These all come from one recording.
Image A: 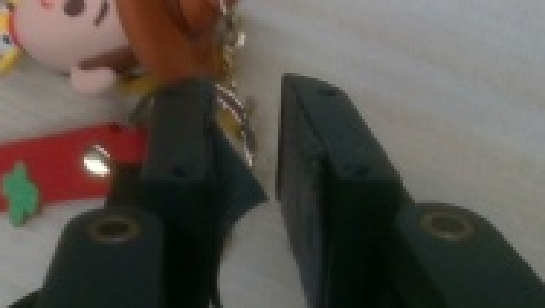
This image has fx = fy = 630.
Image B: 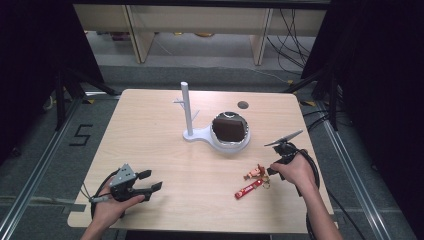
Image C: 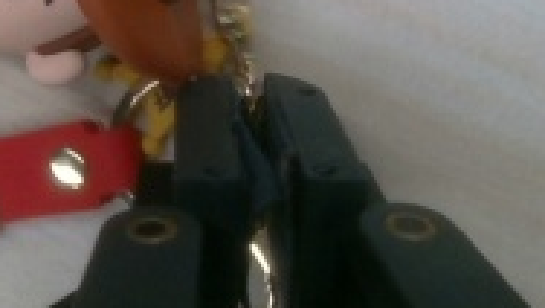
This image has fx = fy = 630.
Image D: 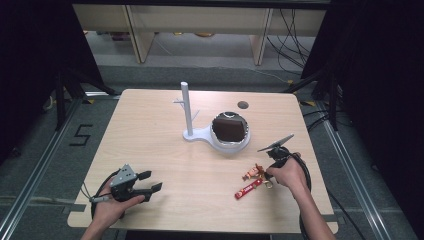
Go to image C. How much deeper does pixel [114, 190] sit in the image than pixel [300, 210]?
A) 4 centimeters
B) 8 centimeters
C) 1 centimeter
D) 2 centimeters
A)
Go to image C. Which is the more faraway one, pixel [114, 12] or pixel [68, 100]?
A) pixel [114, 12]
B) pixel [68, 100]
B)
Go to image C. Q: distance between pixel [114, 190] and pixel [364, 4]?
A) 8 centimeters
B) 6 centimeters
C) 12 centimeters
B)
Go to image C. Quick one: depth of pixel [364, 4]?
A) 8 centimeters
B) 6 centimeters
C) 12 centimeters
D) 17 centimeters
C)
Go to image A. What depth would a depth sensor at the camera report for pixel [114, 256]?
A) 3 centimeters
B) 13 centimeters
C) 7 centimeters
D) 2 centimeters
C)
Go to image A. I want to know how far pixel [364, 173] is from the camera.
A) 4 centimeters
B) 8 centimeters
B)
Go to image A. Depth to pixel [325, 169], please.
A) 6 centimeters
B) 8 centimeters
B)
